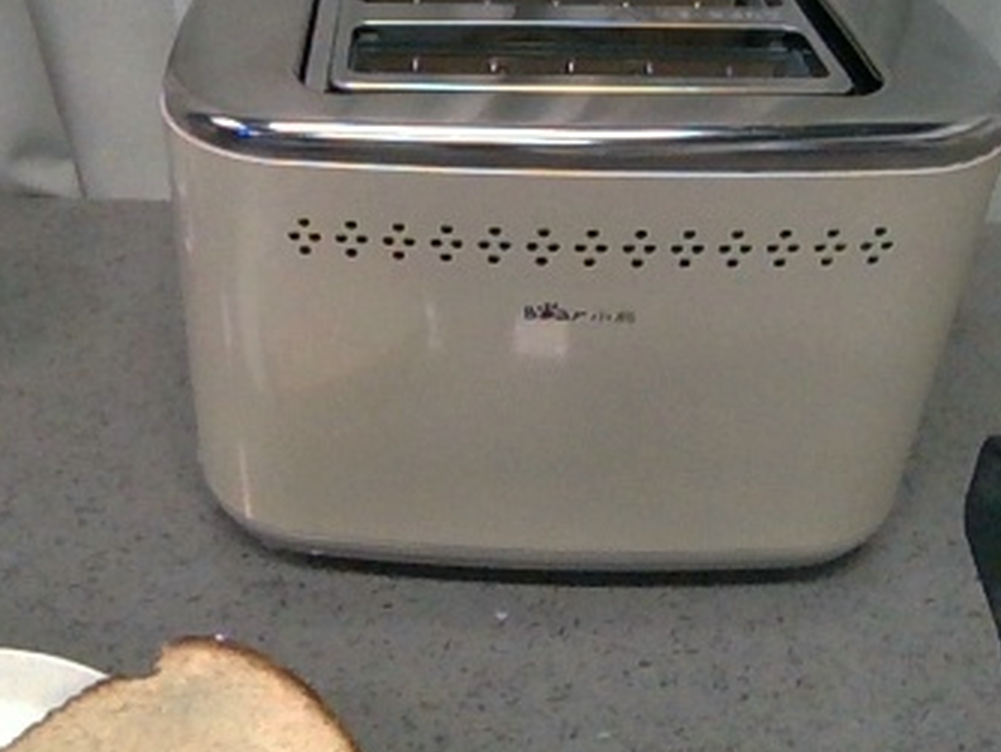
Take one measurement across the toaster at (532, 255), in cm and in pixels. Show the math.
Actual size ≈ 23.4 cm
Edge pixels: (179, 251), (970, 261)
Size in pixels = √((970 - 179)² + (261 - 251)²) = 791 px
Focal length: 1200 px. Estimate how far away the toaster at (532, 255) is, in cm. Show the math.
Distance = focal length × actual size / size in pixels = 1200 × 23.4 / 791 = 35.5 cm
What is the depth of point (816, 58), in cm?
36.8
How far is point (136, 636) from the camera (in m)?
0.40
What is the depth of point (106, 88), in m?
0.62
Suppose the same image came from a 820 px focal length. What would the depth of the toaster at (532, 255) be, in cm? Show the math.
Distance = focal length × actual size / size in pixels = 820 × 23.4 / 791 = 24.3 cm
